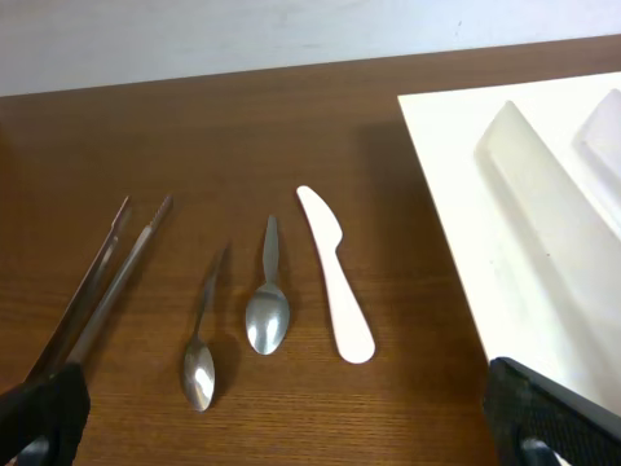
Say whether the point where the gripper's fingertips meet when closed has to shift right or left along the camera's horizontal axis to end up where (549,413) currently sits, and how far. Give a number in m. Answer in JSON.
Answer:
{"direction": "right", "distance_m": 0.048}

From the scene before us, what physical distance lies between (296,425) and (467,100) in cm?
30.0

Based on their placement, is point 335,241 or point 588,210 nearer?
point 588,210

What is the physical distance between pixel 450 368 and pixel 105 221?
0.31 metres

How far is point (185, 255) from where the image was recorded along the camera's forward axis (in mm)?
331

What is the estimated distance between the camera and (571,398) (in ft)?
0.24

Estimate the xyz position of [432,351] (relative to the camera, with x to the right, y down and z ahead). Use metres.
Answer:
(0.073, 0.071, 0.254)

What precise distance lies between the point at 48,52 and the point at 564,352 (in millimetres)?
699

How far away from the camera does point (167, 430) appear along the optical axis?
231 mm

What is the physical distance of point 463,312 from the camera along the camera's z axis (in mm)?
272

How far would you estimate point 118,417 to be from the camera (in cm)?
23.9

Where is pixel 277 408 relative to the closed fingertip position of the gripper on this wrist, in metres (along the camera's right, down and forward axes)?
(-0.013, 0.065, 0.141)

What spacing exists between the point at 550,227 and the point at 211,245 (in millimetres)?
250

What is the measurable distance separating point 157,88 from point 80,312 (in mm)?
387

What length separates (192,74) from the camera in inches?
23.58

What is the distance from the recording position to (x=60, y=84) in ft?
2.00

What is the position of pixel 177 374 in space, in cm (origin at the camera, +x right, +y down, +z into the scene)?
(-8.3, 8.8, 25.6)

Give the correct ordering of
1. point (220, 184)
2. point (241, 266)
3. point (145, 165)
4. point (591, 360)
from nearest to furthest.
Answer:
point (591, 360)
point (241, 266)
point (220, 184)
point (145, 165)

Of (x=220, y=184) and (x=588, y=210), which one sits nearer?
(x=588, y=210)

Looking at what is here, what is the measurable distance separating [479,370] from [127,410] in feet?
0.68

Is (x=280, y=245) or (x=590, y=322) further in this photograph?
(x=280, y=245)

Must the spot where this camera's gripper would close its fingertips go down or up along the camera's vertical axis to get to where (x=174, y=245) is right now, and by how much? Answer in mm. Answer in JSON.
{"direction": "up", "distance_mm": 24}

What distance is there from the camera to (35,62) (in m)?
0.59

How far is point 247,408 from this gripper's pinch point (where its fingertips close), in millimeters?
159

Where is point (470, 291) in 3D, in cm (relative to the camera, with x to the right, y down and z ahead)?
(8.3, 3.1, 22.2)

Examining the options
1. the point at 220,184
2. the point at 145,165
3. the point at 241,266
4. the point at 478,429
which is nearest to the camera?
the point at 478,429

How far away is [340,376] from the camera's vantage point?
247 mm
